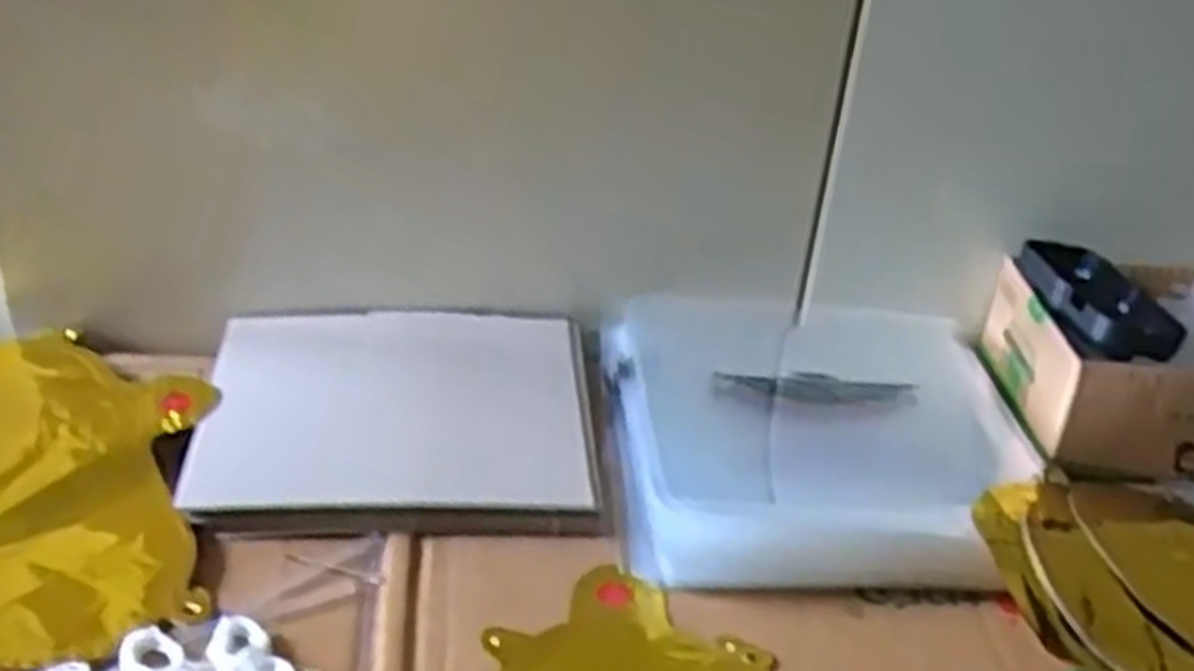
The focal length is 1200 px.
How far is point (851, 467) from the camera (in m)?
0.65
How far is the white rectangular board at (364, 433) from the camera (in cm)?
62.8
